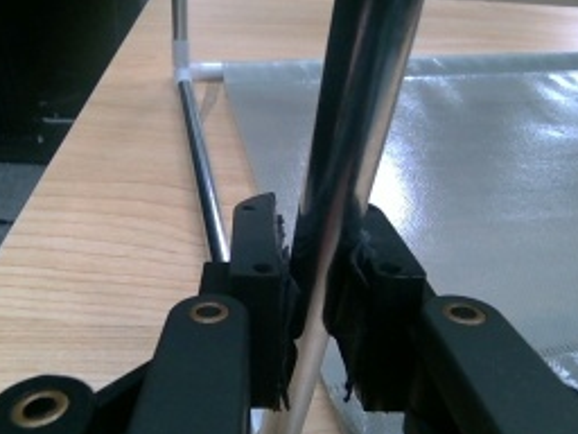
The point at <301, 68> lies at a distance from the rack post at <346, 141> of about 29.6 cm.
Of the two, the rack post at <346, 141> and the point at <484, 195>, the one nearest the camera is the rack post at <346, 141>.
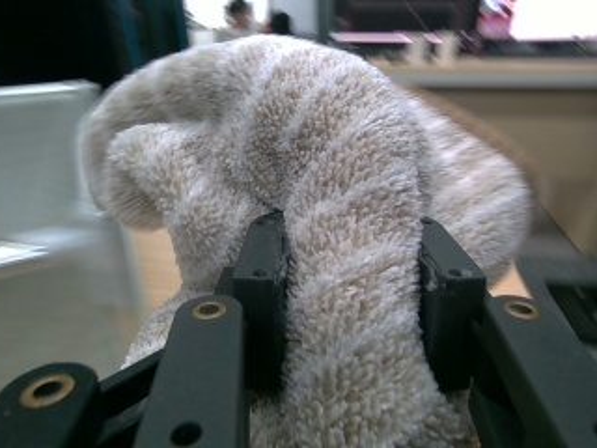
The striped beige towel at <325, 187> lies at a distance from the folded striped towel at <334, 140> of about 1.1 cm.
